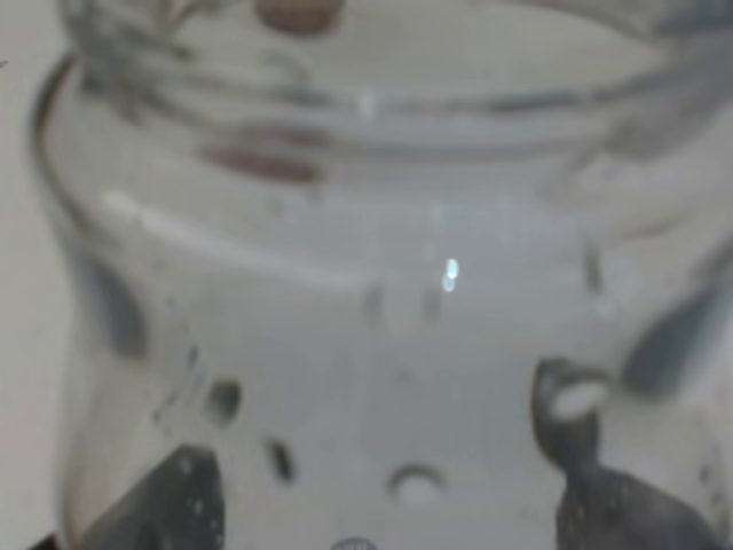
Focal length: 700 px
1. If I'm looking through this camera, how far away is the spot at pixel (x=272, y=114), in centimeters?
29.0 centimeters
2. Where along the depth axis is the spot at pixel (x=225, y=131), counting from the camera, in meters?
0.282 meters
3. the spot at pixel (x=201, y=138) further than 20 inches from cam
nope
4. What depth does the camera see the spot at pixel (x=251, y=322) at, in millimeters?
222 millimeters
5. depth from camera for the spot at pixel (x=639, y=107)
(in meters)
0.312 meters
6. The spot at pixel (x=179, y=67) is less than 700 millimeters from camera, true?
yep
